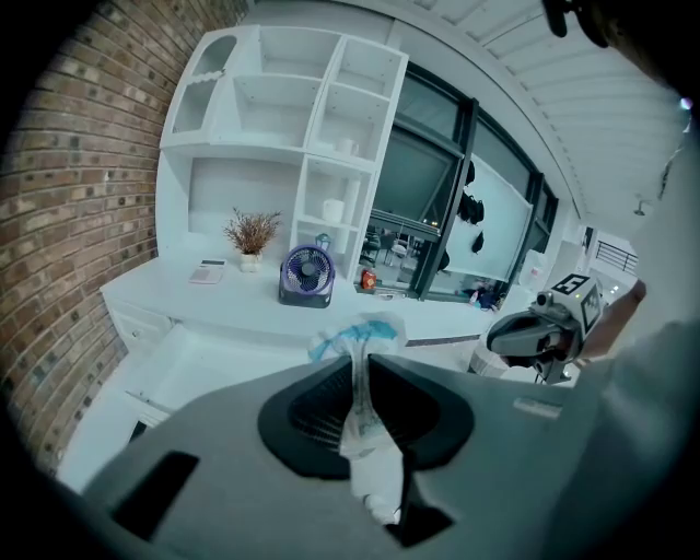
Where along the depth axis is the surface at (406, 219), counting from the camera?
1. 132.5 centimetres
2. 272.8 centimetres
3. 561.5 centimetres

1

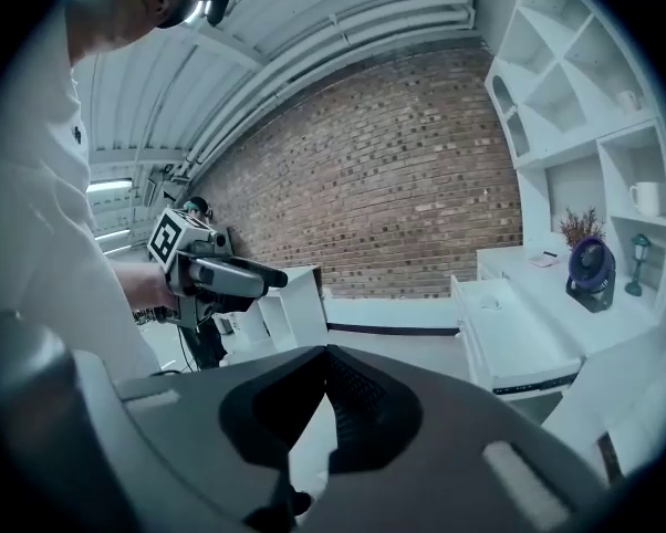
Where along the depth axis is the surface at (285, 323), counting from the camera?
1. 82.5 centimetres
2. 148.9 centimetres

2

